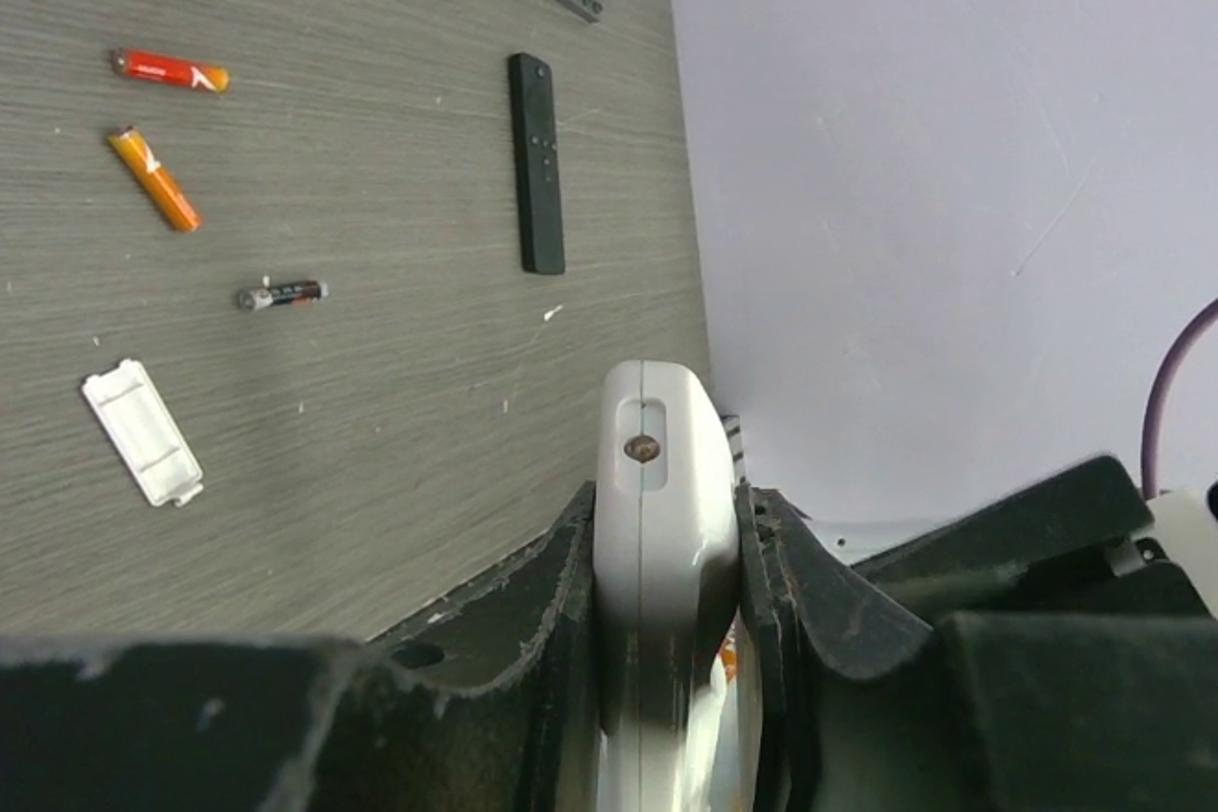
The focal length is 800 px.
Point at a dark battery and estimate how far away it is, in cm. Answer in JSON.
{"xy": [286, 294], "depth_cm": 37.3}
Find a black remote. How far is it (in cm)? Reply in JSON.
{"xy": [537, 168], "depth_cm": 55.6}
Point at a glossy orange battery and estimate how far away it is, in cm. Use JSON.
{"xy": [130, 144], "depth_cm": 30.9}
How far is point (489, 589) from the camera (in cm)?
9.2
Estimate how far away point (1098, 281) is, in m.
0.733
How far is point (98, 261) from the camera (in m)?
0.305
